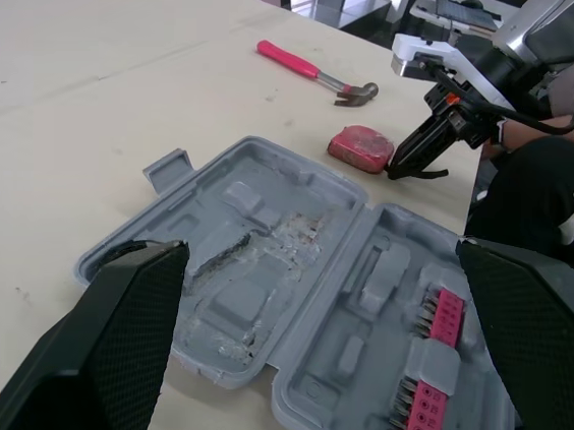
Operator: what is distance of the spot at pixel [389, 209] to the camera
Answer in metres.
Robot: That's 0.323m.
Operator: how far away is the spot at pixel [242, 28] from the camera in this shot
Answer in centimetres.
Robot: Roughly 62.6cm.
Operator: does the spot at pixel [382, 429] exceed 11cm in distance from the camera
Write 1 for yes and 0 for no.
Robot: 1
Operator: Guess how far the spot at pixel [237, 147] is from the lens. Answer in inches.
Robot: It's about 13.5in away.
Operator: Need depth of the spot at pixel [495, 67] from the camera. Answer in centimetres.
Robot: Roughly 31.5cm from the viewpoint.
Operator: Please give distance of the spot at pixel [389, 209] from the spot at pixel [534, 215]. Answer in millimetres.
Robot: Roughly 555mm.
